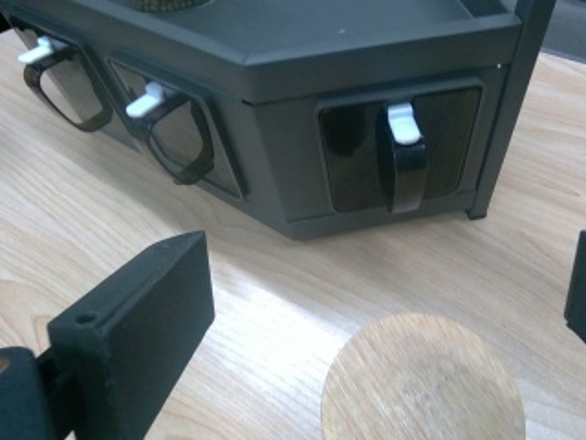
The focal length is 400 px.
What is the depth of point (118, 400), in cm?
6.1
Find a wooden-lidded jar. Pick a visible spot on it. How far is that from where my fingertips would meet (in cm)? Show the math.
Where the fingertips would meet: pixel (385, 243), depth ≈ 11.2 cm
Wooden-lidded jar: pixel (422, 378), depth ≈ 13.8 cm
Forward = object depth − fingertip depth = 13.8 − 11.2 = 2.6 cm
Right of the fingertips ≈ 1.5 cm
Down from the fingertips ≈ 4.9 cm
Straight-line distance = √(forward² + right² + down²) = √(2.6² + 1.5² + 4.9²) = 5.7 cm
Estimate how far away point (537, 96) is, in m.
0.369
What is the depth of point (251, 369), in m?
0.227
